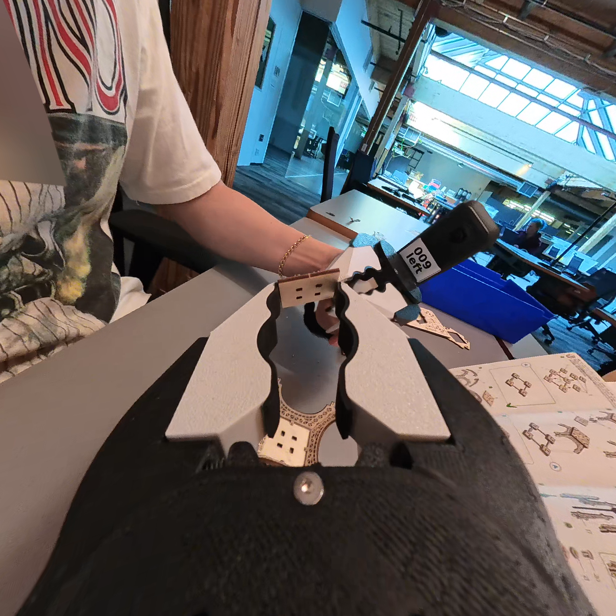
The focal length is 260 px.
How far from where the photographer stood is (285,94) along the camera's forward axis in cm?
470.2

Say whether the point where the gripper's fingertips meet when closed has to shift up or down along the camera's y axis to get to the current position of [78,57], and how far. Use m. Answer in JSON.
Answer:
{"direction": "up", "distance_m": 0.169}

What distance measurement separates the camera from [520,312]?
0.578m

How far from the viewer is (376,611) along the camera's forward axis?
3.7 centimetres

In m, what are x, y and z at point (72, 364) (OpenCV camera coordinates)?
(-0.188, 0.045, 0.206)

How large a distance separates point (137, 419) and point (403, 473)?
0.064 m

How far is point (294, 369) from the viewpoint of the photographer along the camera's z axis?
0.295m

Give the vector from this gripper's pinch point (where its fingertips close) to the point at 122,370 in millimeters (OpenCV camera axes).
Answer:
(-157, 67, 66)

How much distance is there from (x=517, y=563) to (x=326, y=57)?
6.498 meters

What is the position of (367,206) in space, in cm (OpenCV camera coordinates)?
(32.0, -54.1, 138.1)

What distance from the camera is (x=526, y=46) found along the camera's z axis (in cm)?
354.7

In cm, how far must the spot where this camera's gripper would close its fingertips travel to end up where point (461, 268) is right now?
75.5

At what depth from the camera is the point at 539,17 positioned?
10.936 feet

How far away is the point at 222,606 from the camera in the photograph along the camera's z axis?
0.122ft

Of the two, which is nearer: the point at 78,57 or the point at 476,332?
the point at 78,57

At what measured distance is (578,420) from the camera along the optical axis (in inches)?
11.12

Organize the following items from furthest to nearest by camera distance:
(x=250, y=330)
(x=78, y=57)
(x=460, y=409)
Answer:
(x=78, y=57), (x=250, y=330), (x=460, y=409)

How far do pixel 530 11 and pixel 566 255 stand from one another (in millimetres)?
3800

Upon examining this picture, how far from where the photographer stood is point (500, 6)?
3398mm

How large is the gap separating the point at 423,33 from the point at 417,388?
5.925 m

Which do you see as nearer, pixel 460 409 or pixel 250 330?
pixel 460 409

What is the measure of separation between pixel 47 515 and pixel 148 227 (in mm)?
442

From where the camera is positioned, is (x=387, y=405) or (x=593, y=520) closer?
(x=387, y=405)

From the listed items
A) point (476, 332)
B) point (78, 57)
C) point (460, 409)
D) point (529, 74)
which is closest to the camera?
point (460, 409)

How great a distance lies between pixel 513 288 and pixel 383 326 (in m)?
0.842

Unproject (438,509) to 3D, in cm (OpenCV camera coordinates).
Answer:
(2.4, 3.7, 4.7)

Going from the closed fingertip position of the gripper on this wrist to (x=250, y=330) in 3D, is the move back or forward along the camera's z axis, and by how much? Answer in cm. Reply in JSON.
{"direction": "back", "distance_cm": 5.7}
